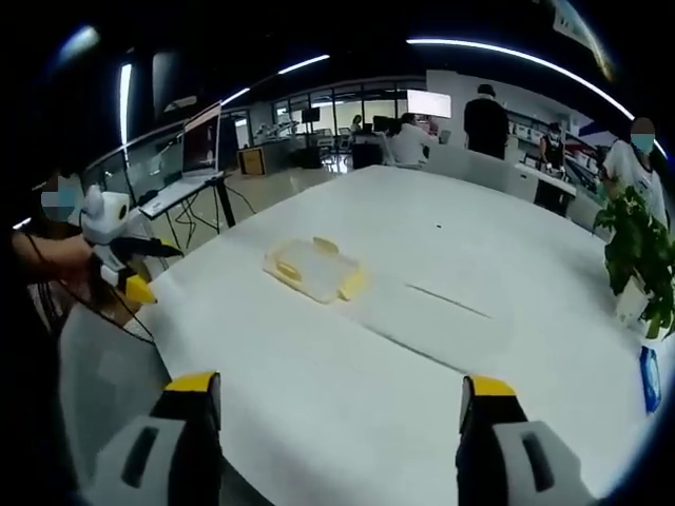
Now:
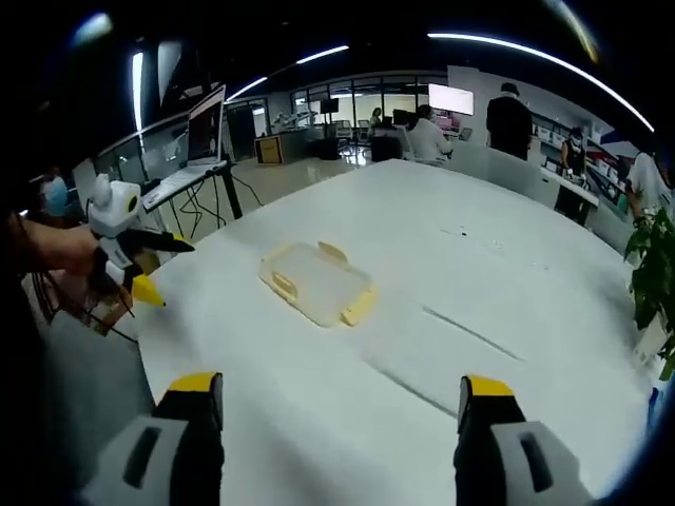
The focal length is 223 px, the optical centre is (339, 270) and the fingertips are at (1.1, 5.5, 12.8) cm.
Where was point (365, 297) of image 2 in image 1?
[356, 278]
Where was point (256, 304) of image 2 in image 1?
[263, 290]
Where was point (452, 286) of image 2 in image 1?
[433, 266]
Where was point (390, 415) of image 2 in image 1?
[388, 366]
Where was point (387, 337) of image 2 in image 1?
[378, 308]
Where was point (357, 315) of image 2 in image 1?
[351, 292]
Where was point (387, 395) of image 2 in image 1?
[384, 351]
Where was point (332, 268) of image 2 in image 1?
[325, 258]
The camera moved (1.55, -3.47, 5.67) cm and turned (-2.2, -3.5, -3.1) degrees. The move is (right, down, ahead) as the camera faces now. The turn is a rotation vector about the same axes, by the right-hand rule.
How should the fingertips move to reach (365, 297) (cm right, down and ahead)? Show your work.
Same point in image 1: (356, 278)
Lens distortion: small
Without the rotation = (356, 278) rotated by (2.2, 3.5, 3.1) degrees = (370, 271)
Shift in y = 271 − 297 = -26 px
Pixels from centre = 271 − 270 = 1 px
Depth = (focal length × move down − pixels from centre × move ahead) / shift = (223 × (-3.47) − 1 × 5.67) / (-26) = (-773.81 − 5.67) / (-26) = -779.48 / (-26) = 30.0 cm
Right of the camera = (x − centre x) × depth / focal length = (365 − 339) × 30.0 / 223 = 3.5 cm
Down from the camera = (y − centre y) × depth / focal length = (297 − 270) × 30.0 / 223 = 3.6 cm
From the fingertips = (right, down, depth) − fingertips = (3.5, 3.6, 30.0) − (1.1, 5.5, 12.8) = (2.4, -1.9, 17.2) cm
Is that point where the fingertips would close? no
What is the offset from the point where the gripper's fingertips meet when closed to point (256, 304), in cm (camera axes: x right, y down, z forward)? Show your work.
Same point in image 1: (263, 290)
Lens distortion: small
Without the rotation = (263, 290) rotated by (2.2, 3.5, 3.1) degrees = (277, 277)
Shift in y = 277 − 304 = -27 px
Pixels from centre = 277 − 270 = 7 px
Depth = (focal length × move down − pixels from centre × move ahead) / shift = (223 × (-3.47) − 7 × 5.67) / (-27) = (-773.81 − 39.69) / (-27) = -813.5 / (-27) = 30.1 cm
Right of the camera ≈ -11.8 cm
Down from the camera ≈ 4.8 cm
From the fingertips = (right, down, depth) − fingertips = (-11.8, 4.8, 30.1) − (1.1, 5.5, 12.8) = (-12.9, -0.7, 17.3) cm
Is that point where the fingertips would close? no
